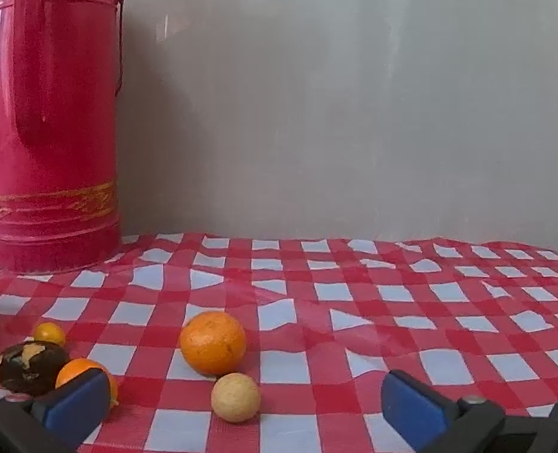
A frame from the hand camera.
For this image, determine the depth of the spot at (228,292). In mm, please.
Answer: 358 millimeters.
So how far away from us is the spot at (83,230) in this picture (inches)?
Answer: 15.8 inches.
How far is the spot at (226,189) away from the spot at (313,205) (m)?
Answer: 0.106 meters.
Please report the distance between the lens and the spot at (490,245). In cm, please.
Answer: 55.1 centimeters.
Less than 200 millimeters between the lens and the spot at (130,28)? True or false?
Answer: False.
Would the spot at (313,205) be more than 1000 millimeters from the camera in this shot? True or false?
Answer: False.
